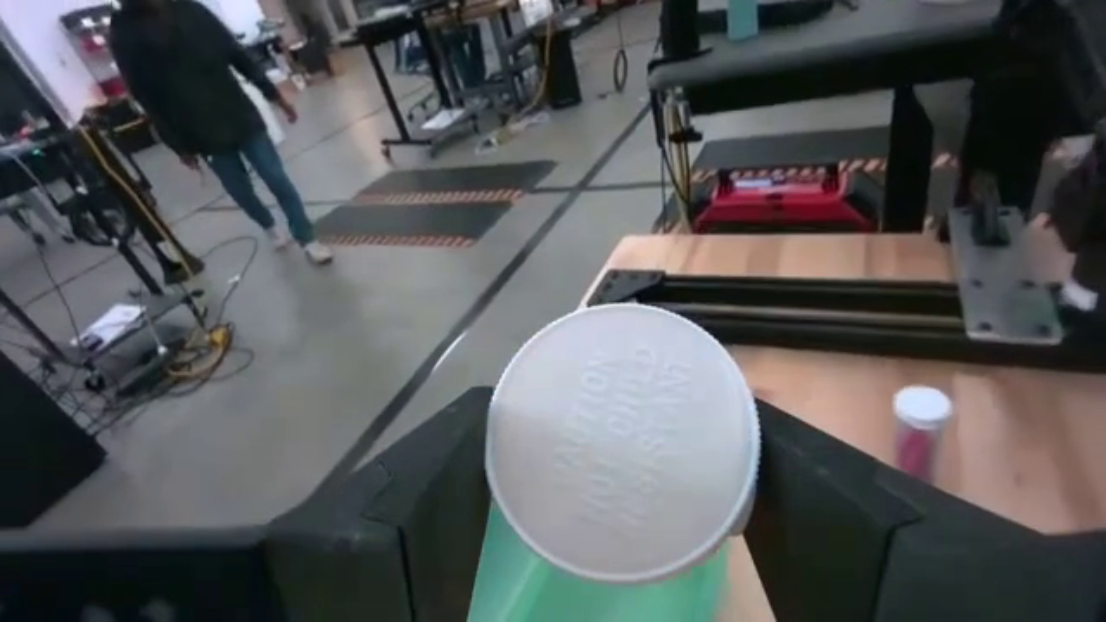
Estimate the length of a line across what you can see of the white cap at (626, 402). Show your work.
Physical size ≈ 4.5 cm
Edge pixels: (614, 580), (633, 305)
Apparent size = √((633 − 614)² + (580 − 305)²) = 276 px
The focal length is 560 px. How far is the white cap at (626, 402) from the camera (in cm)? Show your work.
Depth = focal length × physical size / apparent size = 560 × 4.5 / 276 = 9.1 cm
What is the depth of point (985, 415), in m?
0.35
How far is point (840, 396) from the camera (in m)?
0.39
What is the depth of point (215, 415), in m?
2.10
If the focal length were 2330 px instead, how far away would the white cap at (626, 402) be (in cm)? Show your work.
Depth = focal length × physical size / apparent size = 2330 × 4.5 / 276 = 38.0 cm
